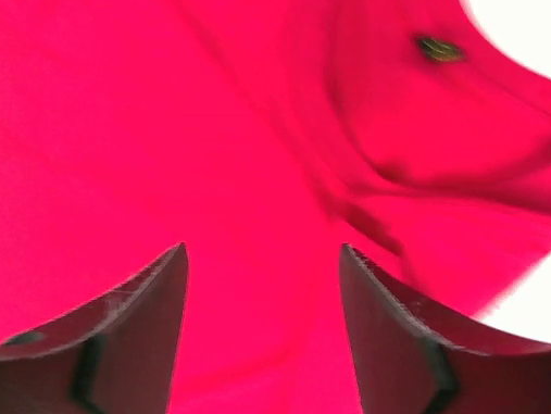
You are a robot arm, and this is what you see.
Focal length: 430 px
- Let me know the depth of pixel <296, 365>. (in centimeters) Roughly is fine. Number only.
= 26
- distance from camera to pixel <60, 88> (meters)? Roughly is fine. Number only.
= 0.26
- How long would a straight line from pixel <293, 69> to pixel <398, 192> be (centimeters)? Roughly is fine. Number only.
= 8
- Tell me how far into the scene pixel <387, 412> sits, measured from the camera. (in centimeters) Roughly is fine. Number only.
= 9
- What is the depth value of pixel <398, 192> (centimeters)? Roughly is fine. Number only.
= 22
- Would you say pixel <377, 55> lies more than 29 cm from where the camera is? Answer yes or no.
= no
